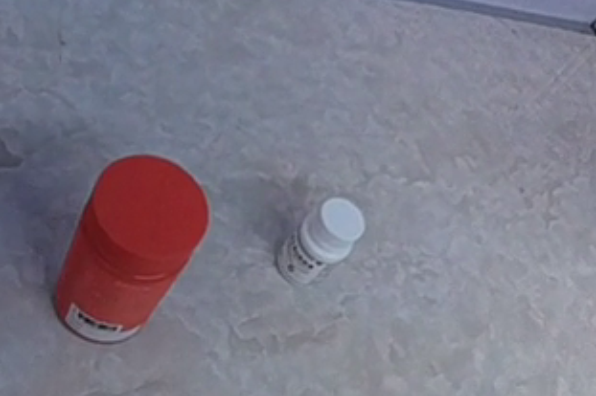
1. If the red bottle @ (133, 272) drifted to the left in the image and the small bottle @ (320, 238) didn't move, would the two get closer horizontally?
(1) yes
(2) no
(2)
2. Which direction, left or right as seen by the camera, moves the small bottle @ (320, 238) horizontally farther from the red bottle @ (133, 272)?
(1) left
(2) right
(2)
